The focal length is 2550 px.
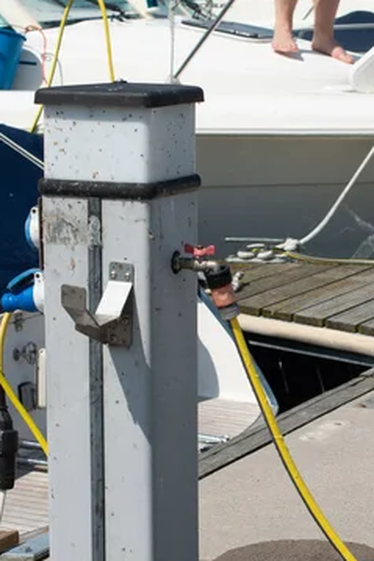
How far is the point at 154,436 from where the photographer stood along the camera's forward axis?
5.38 metres

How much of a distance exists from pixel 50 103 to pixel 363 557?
2.07 metres

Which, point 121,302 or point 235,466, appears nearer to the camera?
point 121,302

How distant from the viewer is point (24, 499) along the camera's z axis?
9646 millimetres

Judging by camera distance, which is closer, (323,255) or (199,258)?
(199,258)

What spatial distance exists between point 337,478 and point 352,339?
155 inches

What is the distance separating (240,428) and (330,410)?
3.80 feet

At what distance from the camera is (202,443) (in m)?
10.4

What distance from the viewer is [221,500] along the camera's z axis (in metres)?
7.83

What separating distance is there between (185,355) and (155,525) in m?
0.38

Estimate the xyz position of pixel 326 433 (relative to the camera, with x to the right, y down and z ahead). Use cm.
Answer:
(50, 55, 910)

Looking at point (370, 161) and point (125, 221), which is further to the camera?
point (370, 161)

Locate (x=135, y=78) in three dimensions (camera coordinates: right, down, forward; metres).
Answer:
(-0.33, -1.30, 16.44)

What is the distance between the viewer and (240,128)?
51.2ft

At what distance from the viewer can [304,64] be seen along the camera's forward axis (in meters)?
16.3

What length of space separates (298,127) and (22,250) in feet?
16.6

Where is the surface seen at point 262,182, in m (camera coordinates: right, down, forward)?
(0.47, -0.62, 16.06)

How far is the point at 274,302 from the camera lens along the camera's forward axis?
1309 cm

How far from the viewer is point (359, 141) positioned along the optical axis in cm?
1576

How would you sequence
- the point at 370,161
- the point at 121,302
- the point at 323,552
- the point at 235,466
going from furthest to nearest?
the point at 370,161 > the point at 235,466 > the point at 323,552 > the point at 121,302

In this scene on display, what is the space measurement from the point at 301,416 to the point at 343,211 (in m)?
6.91

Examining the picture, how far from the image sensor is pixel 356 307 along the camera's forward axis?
1286cm

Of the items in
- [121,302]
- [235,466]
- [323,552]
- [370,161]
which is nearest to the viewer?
[121,302]
